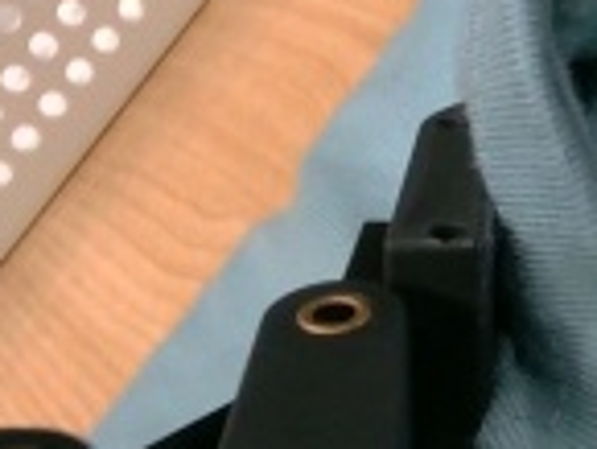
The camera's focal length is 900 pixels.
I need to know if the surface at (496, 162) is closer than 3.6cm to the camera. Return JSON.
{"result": false}
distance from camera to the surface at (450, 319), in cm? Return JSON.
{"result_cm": 7.6}
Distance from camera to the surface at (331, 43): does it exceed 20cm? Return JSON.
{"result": true}
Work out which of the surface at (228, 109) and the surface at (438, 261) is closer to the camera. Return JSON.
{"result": "surface at (438, 261)"}
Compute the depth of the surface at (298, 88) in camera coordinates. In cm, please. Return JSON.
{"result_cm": 28.1}
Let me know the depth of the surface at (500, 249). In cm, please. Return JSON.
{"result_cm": 8.0}
